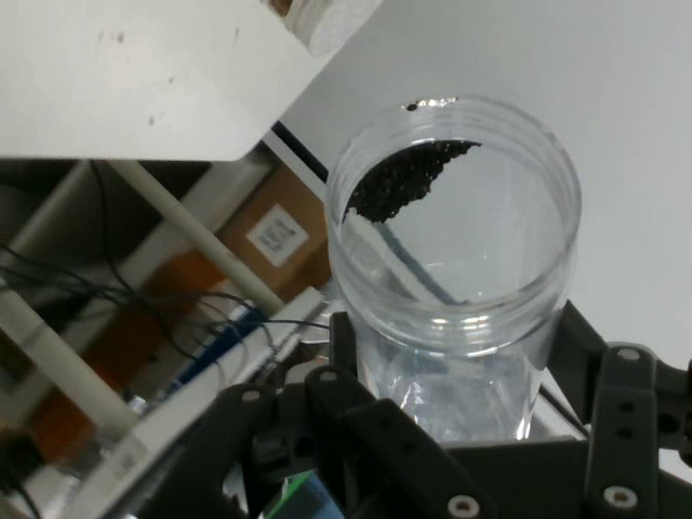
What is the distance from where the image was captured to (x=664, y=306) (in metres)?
1.048

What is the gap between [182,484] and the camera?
0.362 ft

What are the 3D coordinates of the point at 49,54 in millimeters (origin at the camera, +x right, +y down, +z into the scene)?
(-173, -119, 385)

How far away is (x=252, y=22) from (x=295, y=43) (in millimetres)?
119

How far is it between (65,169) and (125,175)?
0.499 metres

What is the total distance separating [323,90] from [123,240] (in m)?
0.669

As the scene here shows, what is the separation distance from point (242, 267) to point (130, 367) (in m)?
0.372

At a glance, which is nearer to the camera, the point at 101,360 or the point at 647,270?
the point at 647,270

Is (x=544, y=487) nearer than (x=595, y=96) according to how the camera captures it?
Yes

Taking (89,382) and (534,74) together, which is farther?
(534,74)

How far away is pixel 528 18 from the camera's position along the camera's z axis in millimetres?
957

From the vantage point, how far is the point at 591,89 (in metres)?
0.963

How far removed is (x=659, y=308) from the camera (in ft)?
3.453

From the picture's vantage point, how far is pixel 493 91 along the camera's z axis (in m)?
1.011

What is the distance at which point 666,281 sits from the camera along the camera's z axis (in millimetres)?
1033

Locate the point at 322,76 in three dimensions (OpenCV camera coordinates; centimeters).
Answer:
(-4.0, -29.8, 107.1)

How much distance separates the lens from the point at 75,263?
1.468 metres
